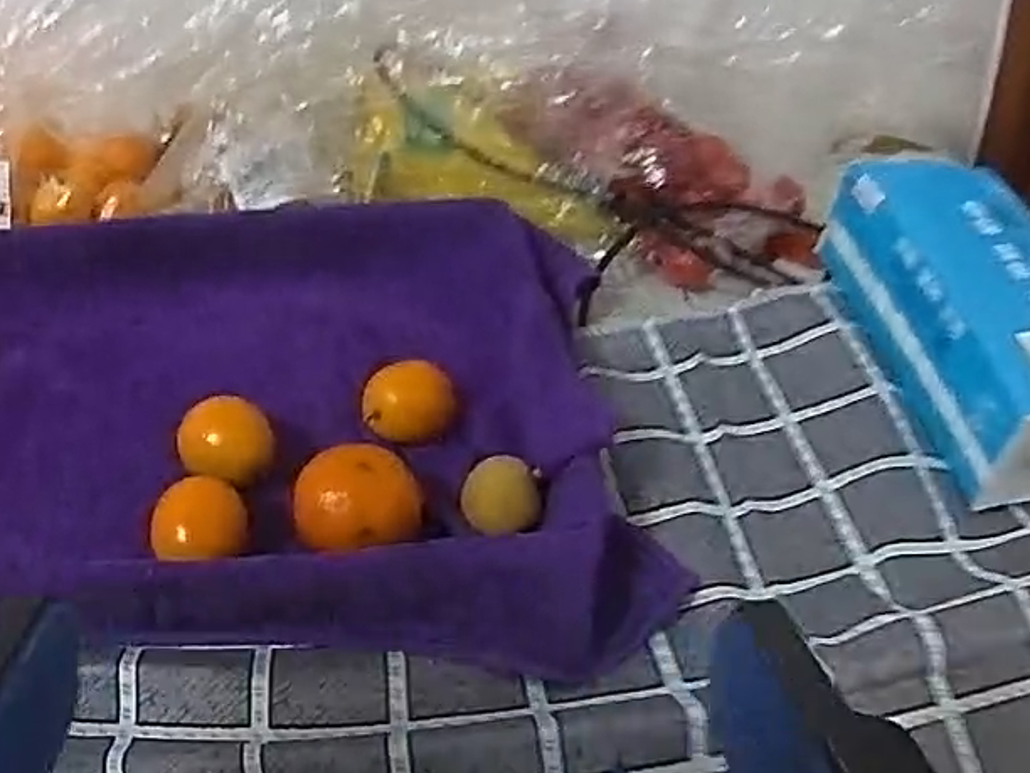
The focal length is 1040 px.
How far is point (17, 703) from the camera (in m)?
0.09
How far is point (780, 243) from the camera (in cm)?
48.8
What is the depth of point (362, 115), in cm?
50.1
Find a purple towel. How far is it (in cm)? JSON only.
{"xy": [88, 339], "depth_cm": 45.0}
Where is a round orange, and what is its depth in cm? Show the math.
Location: (350, 499)
Edges: (292, 503), (417, 487)
Size in pixels = sqrt((417 - 292)**2 + (503 - 487)**2) = 126 px
Real size ~ 4.2 cm
Depth = focal length * real size / size in pixels = 1040 * 4.2 / 126 = 34.7 cm
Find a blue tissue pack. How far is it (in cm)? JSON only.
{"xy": [1014, 376], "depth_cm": 32.9}
